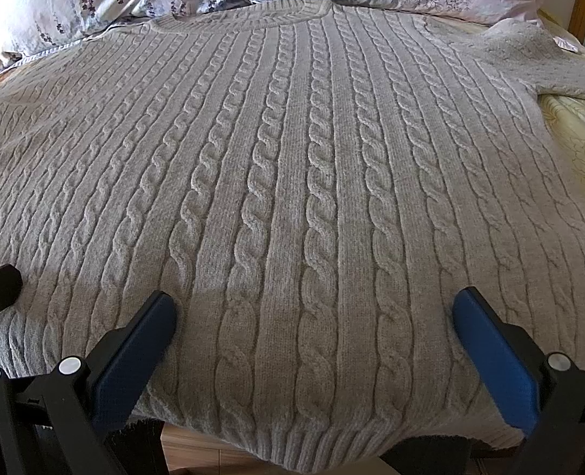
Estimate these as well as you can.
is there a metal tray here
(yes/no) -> no
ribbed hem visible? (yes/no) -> yes
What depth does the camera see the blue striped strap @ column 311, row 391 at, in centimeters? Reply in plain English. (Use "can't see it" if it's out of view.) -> can't see it
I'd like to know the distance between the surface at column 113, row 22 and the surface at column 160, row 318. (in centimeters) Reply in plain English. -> The Euclidean distance from the surface at column 113, row 22 to the surface at column 160, row 318 measures 47.2 centimeters.
